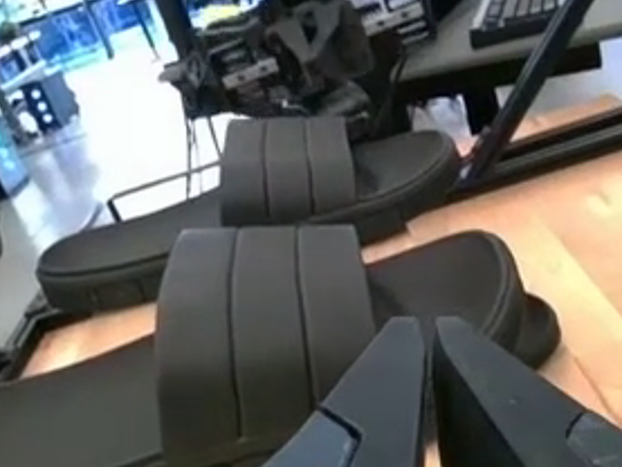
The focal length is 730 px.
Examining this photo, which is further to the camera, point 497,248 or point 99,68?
point 99,68

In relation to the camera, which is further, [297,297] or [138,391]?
[138,391]

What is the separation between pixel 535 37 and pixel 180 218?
2.324ft

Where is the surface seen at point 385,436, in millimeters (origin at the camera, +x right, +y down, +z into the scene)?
(7, 19, 69)

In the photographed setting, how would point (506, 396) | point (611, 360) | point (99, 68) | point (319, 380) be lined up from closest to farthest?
point (506, 396) < point (319, 380) < point (611, 360) < point (99, 68)

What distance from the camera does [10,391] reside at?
0.331m

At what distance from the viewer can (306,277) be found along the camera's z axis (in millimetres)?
270

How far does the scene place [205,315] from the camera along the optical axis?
0.256 m

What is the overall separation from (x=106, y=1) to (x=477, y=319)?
17.204 feet

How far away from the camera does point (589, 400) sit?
0.458 meters

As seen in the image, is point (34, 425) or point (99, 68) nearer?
point (34, 425)

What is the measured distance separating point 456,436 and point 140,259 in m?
0.368

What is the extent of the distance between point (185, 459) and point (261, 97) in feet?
1.331

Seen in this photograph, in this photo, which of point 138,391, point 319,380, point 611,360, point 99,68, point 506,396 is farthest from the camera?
point 99,68

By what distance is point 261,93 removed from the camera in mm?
609

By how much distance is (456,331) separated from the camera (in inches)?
3.91

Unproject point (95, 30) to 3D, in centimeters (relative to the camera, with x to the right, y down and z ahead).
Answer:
(-148.3, -140.6, 506.8)

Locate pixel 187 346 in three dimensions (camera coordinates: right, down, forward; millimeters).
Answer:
(-41, 38, 249)

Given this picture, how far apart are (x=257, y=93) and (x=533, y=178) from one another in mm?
333

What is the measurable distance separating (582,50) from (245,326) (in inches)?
34.97

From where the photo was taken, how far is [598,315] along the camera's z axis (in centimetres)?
53.2

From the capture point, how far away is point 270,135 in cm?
44.1

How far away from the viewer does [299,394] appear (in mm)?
246
